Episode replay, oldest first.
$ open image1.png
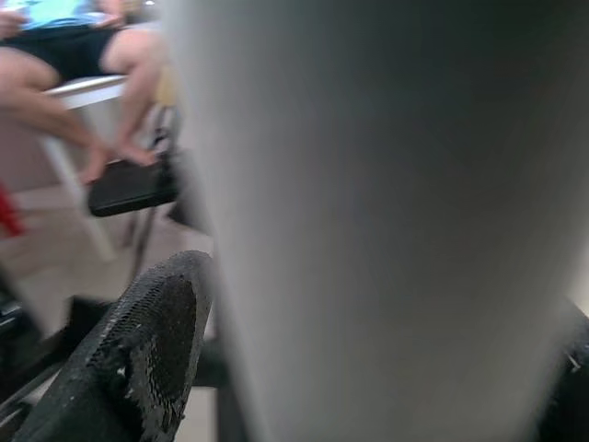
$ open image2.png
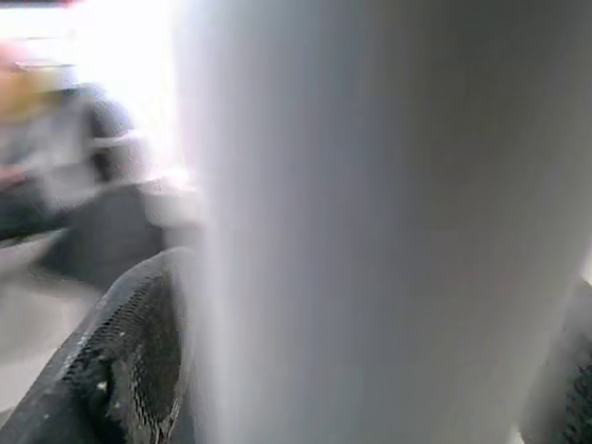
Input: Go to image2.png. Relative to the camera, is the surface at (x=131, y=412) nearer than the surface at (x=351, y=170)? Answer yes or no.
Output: no
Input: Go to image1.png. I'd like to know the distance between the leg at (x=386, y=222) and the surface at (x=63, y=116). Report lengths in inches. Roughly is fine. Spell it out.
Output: forty-four inches
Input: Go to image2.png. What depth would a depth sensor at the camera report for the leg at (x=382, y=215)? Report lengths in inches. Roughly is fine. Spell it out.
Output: two inches
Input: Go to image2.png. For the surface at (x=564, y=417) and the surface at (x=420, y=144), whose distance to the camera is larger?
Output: the surface at (x=564, y=417)
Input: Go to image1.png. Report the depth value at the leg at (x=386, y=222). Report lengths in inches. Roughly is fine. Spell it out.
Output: two inches
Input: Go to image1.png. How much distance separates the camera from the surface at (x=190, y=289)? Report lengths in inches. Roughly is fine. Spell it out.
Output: three inches
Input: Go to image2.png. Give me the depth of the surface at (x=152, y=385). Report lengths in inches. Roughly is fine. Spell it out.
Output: three inches
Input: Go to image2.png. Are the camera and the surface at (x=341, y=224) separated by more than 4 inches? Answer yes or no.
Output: no
